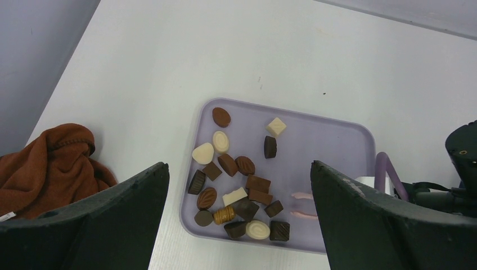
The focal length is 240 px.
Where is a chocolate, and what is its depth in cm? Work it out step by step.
Position in the image: (246, 165)
Opposite edges: (242, 156), (248, 174)
Size in pixels = √((248 − 242)² + (174 − 156)²) = 19 px
True size ≈ 3.0 cm
Depth = focal length × true size / size in pixels = 240 × 3.0 / 19 = 37.9 cm
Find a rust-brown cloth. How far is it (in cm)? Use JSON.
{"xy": [52, 175], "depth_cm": 28.9}
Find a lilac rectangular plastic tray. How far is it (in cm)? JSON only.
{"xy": [332, 140], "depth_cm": 42.4}
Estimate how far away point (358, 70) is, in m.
0.490
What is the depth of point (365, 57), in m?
0.506
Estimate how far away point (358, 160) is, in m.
0.418
